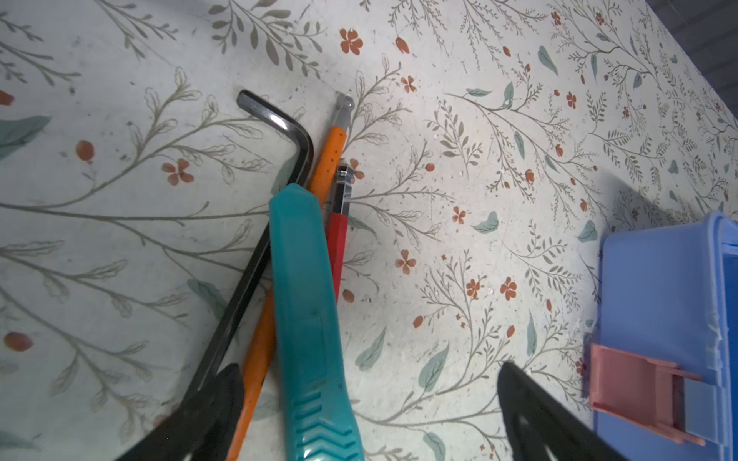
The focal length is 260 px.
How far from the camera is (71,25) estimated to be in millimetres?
112

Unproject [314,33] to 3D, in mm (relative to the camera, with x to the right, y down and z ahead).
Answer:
(-33, -111, 157)

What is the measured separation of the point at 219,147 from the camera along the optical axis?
13.0 centimetres

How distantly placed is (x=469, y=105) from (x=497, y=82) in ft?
0.140

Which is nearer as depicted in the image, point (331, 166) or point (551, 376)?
point (331, 166)

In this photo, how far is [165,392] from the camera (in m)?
0.112

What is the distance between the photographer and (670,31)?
411 millimetres

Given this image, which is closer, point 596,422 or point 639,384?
point 639,384

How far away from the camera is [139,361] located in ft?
0.359

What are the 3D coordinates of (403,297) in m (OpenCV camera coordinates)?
(0.021, 0.039, 0.163)

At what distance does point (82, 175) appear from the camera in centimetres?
10.8

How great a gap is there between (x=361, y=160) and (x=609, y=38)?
1.207 feet

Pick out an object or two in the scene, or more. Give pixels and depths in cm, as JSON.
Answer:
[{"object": "teal utility knife", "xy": [304, 287], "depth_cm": 11.8}, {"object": "black hex key", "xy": [287, 131], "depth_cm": 14.1}, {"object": "orange screwdriver", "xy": [329, 156], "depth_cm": 14.3}]

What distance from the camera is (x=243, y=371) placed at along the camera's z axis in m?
0.118

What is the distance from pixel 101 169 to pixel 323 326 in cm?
11.4

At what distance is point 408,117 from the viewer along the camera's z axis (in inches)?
7.04

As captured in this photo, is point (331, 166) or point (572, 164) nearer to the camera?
point (331, 166)

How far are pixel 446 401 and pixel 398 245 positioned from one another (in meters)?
0.099
